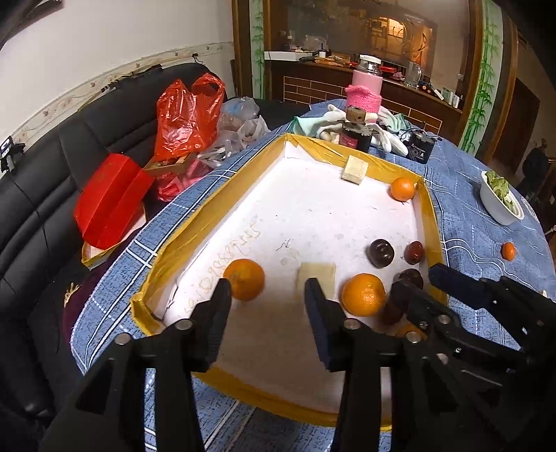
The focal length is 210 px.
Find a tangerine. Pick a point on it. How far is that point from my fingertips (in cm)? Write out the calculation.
Where the fingertips would meet: at (266, 283), depth: about 13.1 cm
Tangerine: at (244, 273), depth: about 15.6 cm
Forward = object depth - fingertip depth = 15.6 - 13.1 = 2.5 cm
Right of the fingertips: about -1.7 cm
Down from the fingertips: about 0.0 cm
Distance = sqrt(forward^2 + right^2 + down^2) = sqrt(2.5^2 + (-1.7)^2 + 0.0^2) = 3.0 cm
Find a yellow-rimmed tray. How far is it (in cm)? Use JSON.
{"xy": [286, 211], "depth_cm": 24.4}
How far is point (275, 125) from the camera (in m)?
0.89
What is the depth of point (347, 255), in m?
0.20
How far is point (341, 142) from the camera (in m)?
0.34
